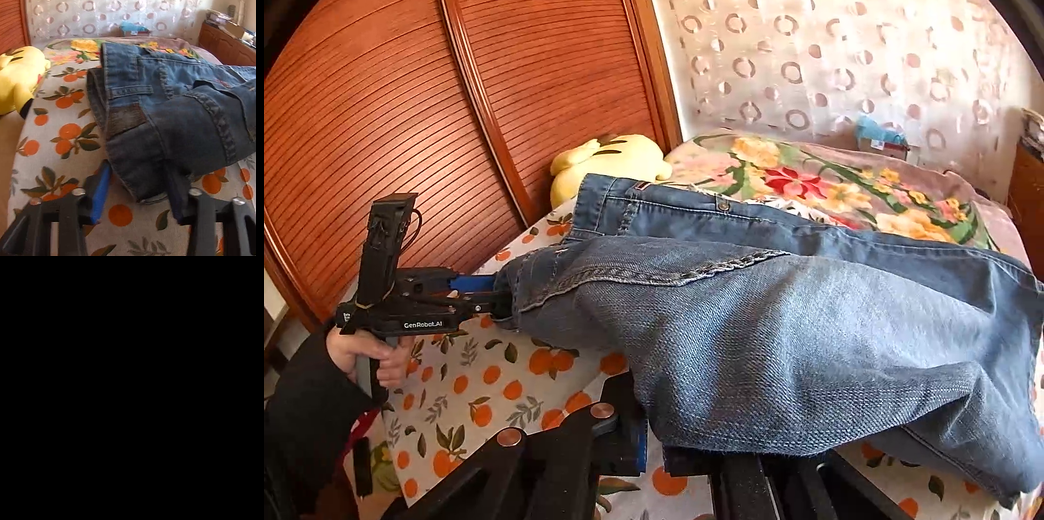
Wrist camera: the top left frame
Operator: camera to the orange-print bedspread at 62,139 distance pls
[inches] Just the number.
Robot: 6.2
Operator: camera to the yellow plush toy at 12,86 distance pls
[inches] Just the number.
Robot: 14.1
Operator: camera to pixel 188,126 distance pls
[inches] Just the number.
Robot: 4.3
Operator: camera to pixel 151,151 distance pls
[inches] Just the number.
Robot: 4.4
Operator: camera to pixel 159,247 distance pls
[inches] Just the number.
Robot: 3.8
